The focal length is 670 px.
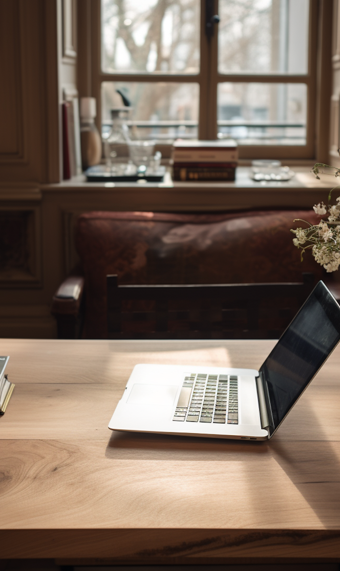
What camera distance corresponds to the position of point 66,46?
2.83 metres

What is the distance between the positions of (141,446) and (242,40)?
2515 millimetres

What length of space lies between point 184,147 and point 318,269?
2.56ft

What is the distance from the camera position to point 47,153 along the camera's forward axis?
8.94 feet

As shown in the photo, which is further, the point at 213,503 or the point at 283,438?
the point at 283,438

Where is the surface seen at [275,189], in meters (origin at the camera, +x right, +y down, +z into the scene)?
(0.42, -0.38, 2.69)

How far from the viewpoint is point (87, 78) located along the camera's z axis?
3.09m

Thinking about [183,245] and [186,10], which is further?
[186,10]

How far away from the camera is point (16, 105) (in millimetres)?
2689

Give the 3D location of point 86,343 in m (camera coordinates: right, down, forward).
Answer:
(-0.20, 0.14, 1.57)

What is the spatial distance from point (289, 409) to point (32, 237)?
75.4 inches

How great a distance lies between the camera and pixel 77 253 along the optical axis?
270 centimetres

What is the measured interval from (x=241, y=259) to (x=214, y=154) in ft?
1.83

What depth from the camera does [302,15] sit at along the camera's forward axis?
122 inches

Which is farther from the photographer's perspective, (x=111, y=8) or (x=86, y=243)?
(x=111, y=8)

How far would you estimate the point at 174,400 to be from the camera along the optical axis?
3.89 ft

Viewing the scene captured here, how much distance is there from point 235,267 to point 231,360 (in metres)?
1.08

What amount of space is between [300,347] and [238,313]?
0.61 meters

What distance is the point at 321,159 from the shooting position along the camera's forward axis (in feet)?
10.4

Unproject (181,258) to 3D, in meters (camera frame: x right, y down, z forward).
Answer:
(0.04, -0.10, 2.49)

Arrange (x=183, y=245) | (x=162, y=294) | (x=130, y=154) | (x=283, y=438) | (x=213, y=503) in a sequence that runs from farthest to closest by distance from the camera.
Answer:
(x=130, y=154)
(x=183, y=245)
(x=162, y=294)
(x=283, y=438)
(x=213, y=503)

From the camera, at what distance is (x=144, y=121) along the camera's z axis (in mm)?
3190

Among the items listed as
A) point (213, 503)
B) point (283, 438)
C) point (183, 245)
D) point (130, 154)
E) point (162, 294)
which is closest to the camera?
point (213, 503)
